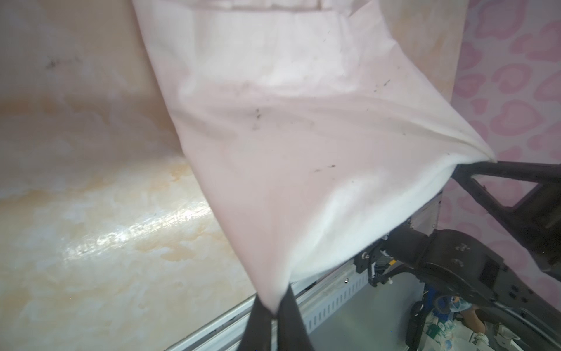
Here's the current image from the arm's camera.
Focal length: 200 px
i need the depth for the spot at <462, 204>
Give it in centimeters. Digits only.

53.1

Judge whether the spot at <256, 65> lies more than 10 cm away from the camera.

Yes.

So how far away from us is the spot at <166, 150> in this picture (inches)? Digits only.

6.2

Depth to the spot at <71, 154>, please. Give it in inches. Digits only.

5.0

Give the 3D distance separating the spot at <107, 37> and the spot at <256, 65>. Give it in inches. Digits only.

3.9

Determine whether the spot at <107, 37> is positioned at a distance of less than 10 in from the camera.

Yes.

